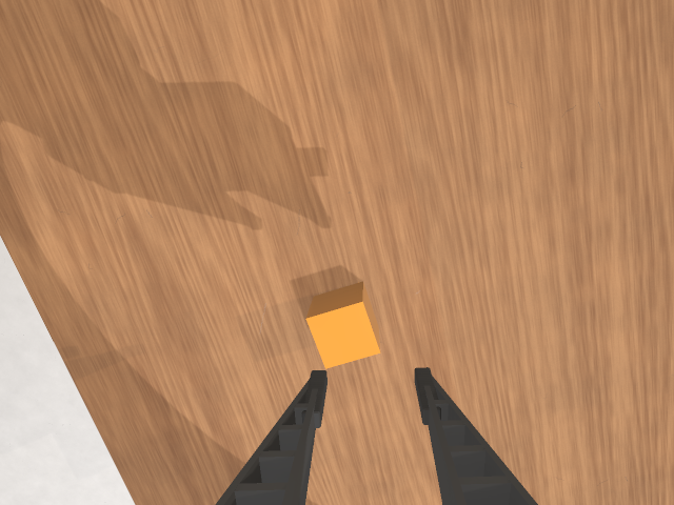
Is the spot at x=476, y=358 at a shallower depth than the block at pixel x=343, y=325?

Nope

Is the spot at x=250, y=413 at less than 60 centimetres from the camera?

Yep

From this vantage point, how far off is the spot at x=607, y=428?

About 29.1 centimetres

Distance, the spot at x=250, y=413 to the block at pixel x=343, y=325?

About 12.5 centimetres

